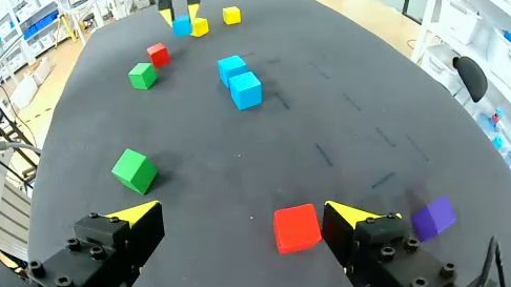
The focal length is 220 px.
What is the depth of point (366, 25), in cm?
209.8
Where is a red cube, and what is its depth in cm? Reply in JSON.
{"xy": [297, 224], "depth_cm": 14.7}
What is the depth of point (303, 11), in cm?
48.5
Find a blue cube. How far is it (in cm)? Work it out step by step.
Pixel: (245, 86)
Edge pixels: (241, 74), (252, 107)
Span in pixels = √((252 - 241)² + (107 - 74)²) = 35 px
Physical span ≈ 4.2 cm
Distance from the camera = focal length × physical span / span in pixels = 220 × 4.2 / 35 = 26.4 cm
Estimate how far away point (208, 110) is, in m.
0.272
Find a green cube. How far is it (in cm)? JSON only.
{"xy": [133, 168], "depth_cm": 18.6}
